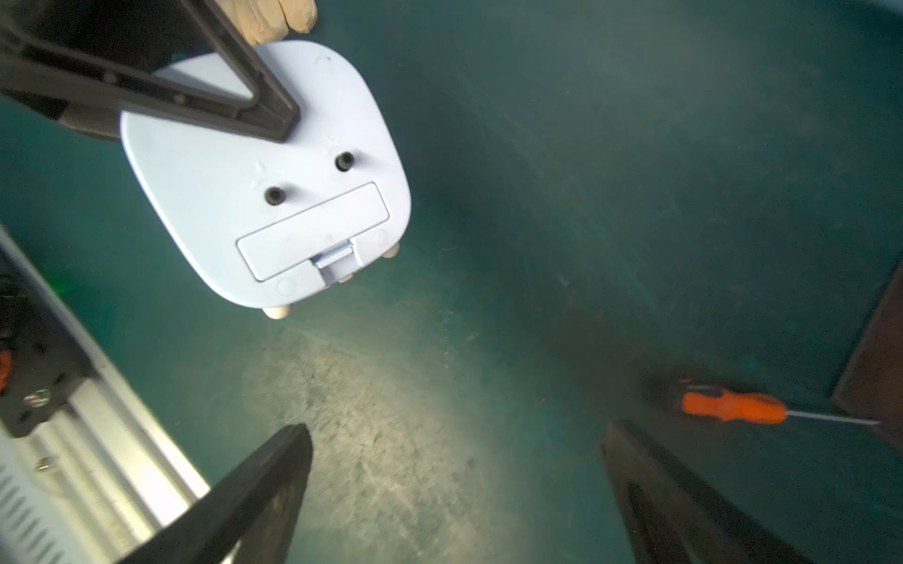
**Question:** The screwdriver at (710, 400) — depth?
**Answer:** The camera sees the screwdriver at (710, 400) at a depth of 24.1 cm.

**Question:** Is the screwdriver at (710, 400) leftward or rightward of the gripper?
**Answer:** The side of the gripper that the screwdriver at (710, 400) is on is the right.

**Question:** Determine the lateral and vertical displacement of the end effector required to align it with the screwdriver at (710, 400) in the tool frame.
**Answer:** Aligning the claw with the screwdriver at (710, 400) in the tool frame takes 19.1 cm to the right and 10.6 cm down.

